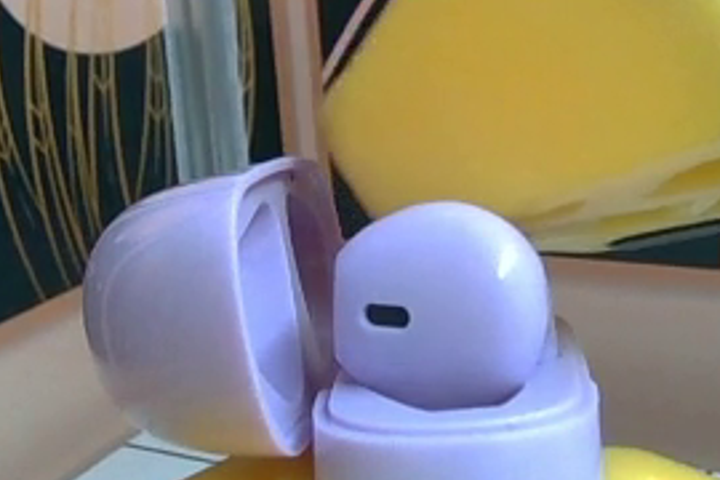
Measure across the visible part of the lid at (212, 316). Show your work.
Actual span: about 1.9 cm
Edge pixels: (212, 180), (212, 452)
Span in pixels = 452 - 180 = 272 px
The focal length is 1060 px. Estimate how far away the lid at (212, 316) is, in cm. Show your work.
Distance = focal length * actual span / span in pixels = 1060 * 1.9 / 272 = 7.4 cm
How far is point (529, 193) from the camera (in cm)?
8.2
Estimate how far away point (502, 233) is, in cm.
7.3
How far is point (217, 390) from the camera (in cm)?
7.2
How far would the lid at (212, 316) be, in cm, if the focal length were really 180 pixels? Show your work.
Distance = focal length * actual span / span in pixels = 180 * 1.9 / 272 = 1.3 cm
